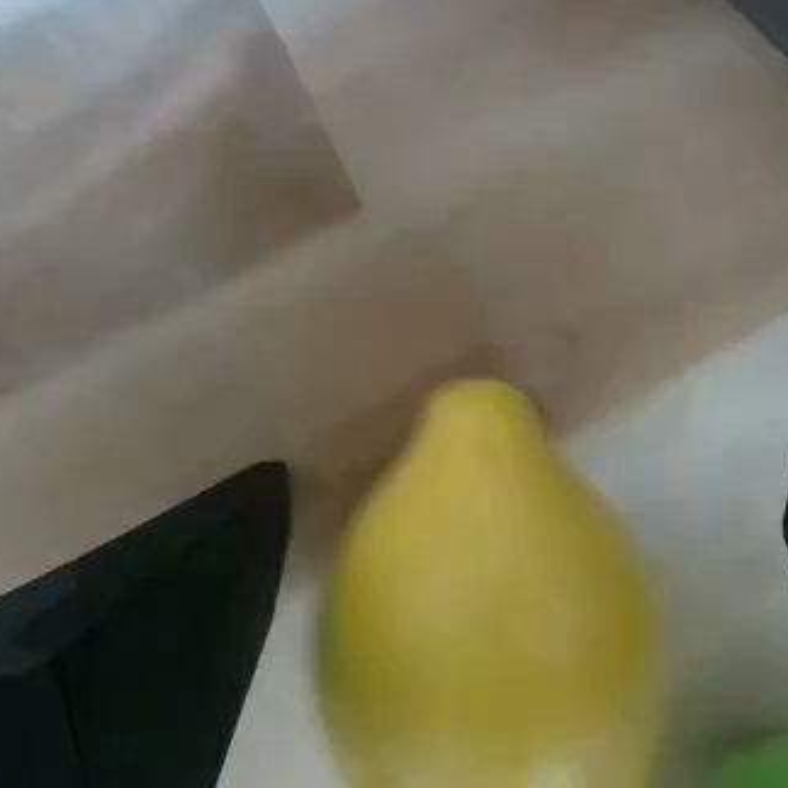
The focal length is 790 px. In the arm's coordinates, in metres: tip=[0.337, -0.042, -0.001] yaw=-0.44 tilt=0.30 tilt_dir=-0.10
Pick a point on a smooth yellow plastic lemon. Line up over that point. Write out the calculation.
Smooth yellow plastic lemon: pixel (487, 584)
Where the gripper would land: (530, 496)
Gap right in the image: about -0.010 m
Gap up in the image: about -0.006 m
Image right, in the arm's axes = (cos(yaw), sin(yaw)) = (cos(-0.44), sin(-0.44)) = (0.905, -0.426)
Image up, in the arm's axes = (-sin(yaw), cos(yaw)) = (0.426, 0.905)
Move = gap right * image right + gap up * image up = -0.010 * (0.905, -0.426) + (-0.006) * (0.426, 0.905) = (-0.012, -0.001) m
New position = tip + move = (0.337, -0.042) + (-0.012, -0.001) = (0.325, -0.043) m
Distance to move = sqrt((-0.012)^2 + (-0.001)^2) = 0.012 m
Lined up to begin with (within 0.02 m)? 0.012 < 0.02, so yes
